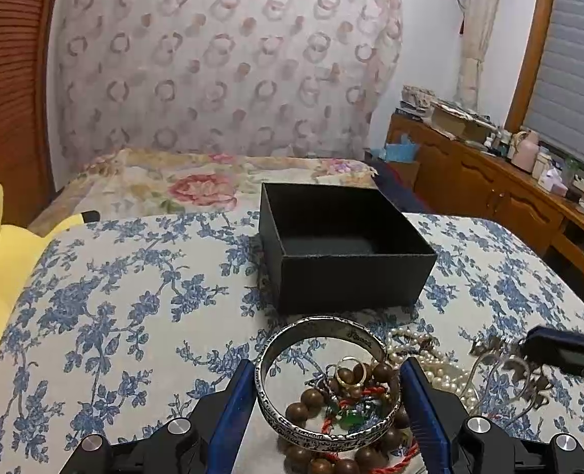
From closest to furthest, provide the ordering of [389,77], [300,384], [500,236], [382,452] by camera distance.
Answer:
[382,452]
[300,384]
[500,236]
[389,77]

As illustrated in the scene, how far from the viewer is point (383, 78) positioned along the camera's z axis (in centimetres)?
199.3

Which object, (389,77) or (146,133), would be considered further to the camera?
(389,77)

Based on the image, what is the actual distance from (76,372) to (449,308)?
12.64 inches

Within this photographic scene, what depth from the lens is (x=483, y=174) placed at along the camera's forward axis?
141.9 centimetres

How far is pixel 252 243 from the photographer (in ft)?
1.05

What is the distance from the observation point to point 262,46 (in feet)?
5.74

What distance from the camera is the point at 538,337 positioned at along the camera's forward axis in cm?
11.9

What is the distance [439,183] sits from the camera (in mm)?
1750

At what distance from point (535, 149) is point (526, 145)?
58mm

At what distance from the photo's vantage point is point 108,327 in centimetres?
20.5

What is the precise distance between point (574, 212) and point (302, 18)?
1886 mm

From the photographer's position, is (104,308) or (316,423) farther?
(104,308)

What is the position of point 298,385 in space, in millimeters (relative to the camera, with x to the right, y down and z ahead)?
(3, 95, 184)

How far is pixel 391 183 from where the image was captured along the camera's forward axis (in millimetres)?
1354

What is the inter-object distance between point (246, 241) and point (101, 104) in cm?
199.1

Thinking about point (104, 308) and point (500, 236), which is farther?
point (500, 236)

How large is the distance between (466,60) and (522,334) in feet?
7.41

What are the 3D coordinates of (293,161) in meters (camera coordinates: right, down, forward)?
(0.002, -0.352, 1.430)

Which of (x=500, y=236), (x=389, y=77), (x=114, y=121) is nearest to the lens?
(x=500, y=236)

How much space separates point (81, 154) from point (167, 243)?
2.05 meters

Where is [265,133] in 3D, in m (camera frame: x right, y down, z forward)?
(-0.195, -0.714, 2.073)

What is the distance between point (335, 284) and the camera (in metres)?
0.23
